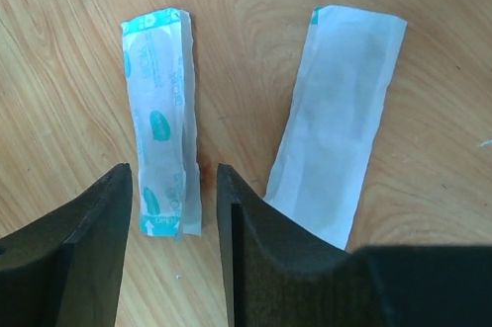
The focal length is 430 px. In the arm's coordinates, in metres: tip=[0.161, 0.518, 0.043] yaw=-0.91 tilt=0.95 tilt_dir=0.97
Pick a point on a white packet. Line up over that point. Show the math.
White packet: pixel (157, 41)
Spot straight below the gripper: (187, 171)
Gap right in the image ≈ -0.012 m
Gap up in the image ≈ 0.050 m
Image right, in the arm's axes = (cos(yaw), sin(yaw)) = (cos(-0.91), sin(-0.91)) = (0.614, -0.790)
Image up, in the arm's axes = (-sin(yaw), cos(yaw)) = (0.790, 0.614)
Move = gap right * image right + gap up * image up = -0.012 * (0.614, -0.790) + 0.050 * (0.790, 0.614) = (0.032, 0.040) m
New position = tip + move = (0.161, 0.518) + (0.032, 0.040) = (0.193, 0.558) m
Distance to move = sqrt(0.032^2 + 0.040^2) = 0.051 m
Lined up before the move (within 0.02 m)? 0.051 >= 0.02, so no
